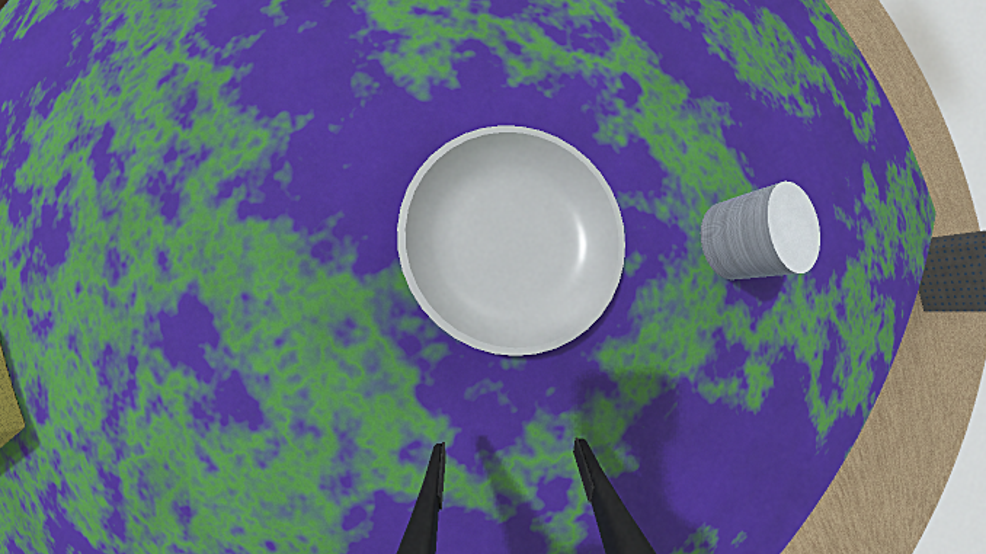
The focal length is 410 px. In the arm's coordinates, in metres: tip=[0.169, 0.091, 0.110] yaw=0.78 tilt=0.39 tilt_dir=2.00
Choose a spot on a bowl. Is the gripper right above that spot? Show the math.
Bowl: pixel (511, 240)
Going straight down, the gripper lands at: (489, 417)
Offset right in the image ≈ 0.009 m
Offset up in the image ≈ 0.074 m
Image right, in the arm's axes = (cos(yaw), sin(yaw)) = (cos(0.78), sin(0.78)) = (0.711, 0.703)
Image up, in the arm's axes = (-sin(yaw), cos(yaw)) = (-0.703, 0.711)
Move = offset right × image right + offset up × image up = 0.009 × (0.711, 0.703) + 0.074 × (-0.703, 0.711) = (-0.046, 0.059) m
New position = tip + move = (0.169, 0.091) + (-0.046, 0.059) = (0.123, 0.150) m
Length of the move = √((-0.046)² + 0.059²) = 0.075 m
Lined up (within 0.02 m)? 0.075 ≥ 0.02, so no
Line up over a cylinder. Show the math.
Cylinder: pixel (762, 233)
Going straight down, the gripper lands at: (489, 417)
Offset right in the image ≈ 0.112 m
Offset up in the image ≈ 0.076 m
Image right, in the arm's axes = (cos(yaw), sin(yaw)) = (cos(0.78), sin(0.78)) = (0.711, 0.703)
Image up, in the arm's axes = (-sin(yaw), cos(yaw)) = (-0.703, 0.711)
Move = offset right × image right + offset up × image up = 0.112 × (0.711, 0.703) + 0.076 × (-0.703, 0.711) = (0.026, 0.133) m
New position = tip + move = (0.169, 0.091) + (0.026, 0.133) = (0.195, 0.224) m
Length of the move = √(0.026² + 0.133²) = 0.136 m
Lined up before moving (within 0.02 m)? 0.136 ≥ 0.02, so no
